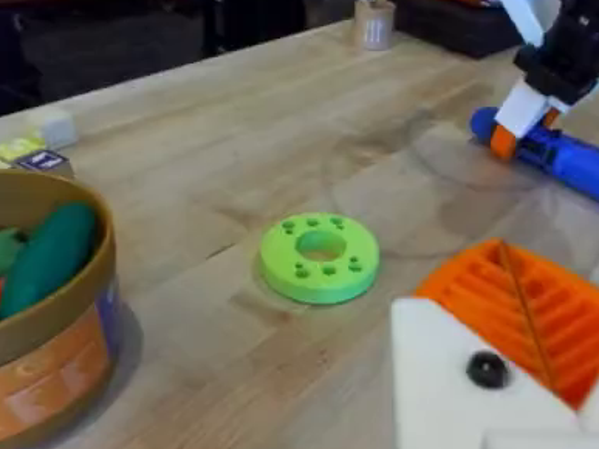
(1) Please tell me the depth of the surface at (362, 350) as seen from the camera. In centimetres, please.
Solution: About 36.7 cm.
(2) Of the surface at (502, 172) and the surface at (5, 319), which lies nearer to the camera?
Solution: The surface at (5, 319).
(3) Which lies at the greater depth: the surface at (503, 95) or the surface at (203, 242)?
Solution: The surface at (503, 95).
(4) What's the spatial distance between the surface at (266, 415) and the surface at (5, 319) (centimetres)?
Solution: About 14.7 cm.
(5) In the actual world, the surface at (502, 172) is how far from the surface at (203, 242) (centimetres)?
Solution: About 30.9 cm.
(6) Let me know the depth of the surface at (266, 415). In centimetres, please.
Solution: About 32.8 cm.
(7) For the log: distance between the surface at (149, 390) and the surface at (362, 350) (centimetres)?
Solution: About 13.3 cm.
